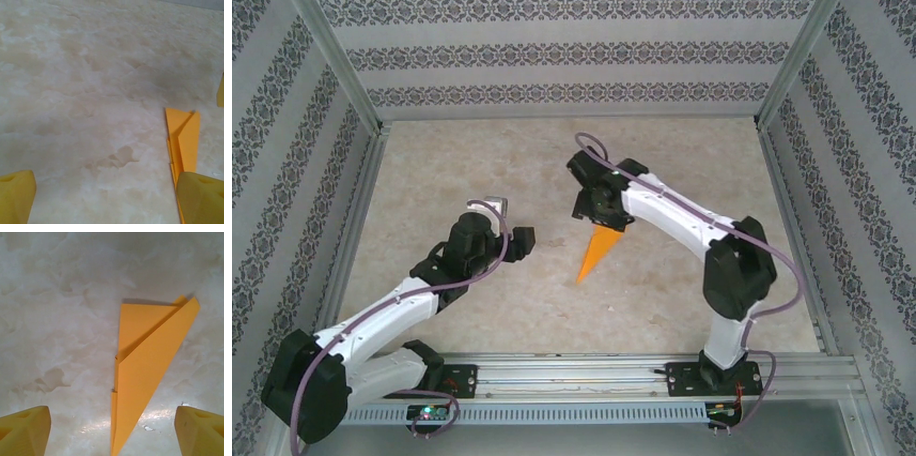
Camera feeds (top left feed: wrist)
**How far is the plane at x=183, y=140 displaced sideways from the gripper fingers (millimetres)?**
right: 122 millimetres

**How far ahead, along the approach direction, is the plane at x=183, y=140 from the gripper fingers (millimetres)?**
~172 millimetres

